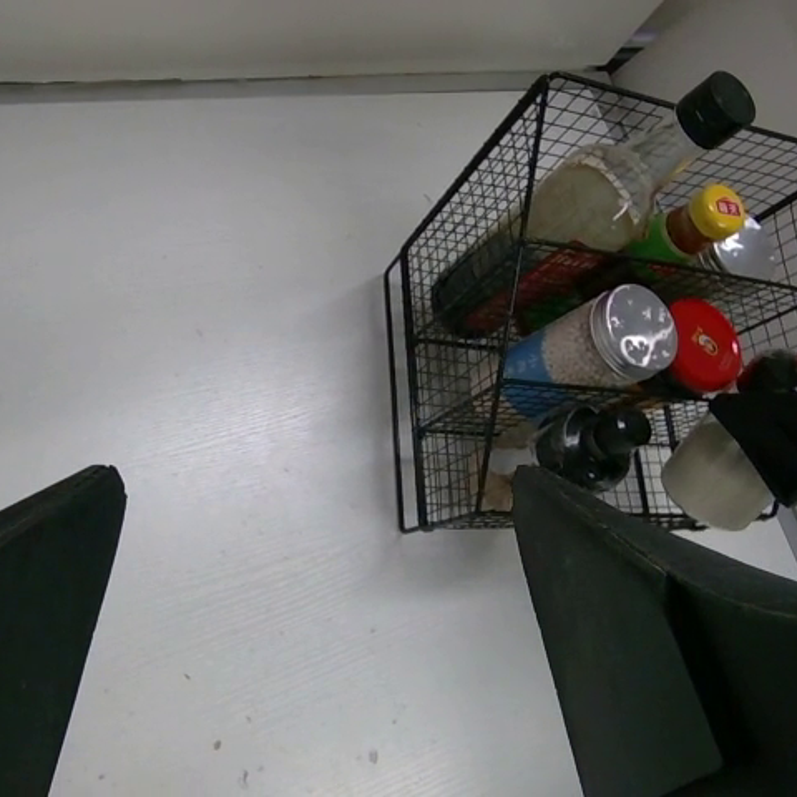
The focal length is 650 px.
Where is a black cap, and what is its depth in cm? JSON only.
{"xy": [714, 108], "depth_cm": 30.8}
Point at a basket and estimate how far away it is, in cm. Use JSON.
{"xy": [445, 374], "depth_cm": 54.6}
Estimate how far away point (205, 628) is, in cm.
43.4
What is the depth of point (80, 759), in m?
0.389
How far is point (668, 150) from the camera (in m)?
0.341
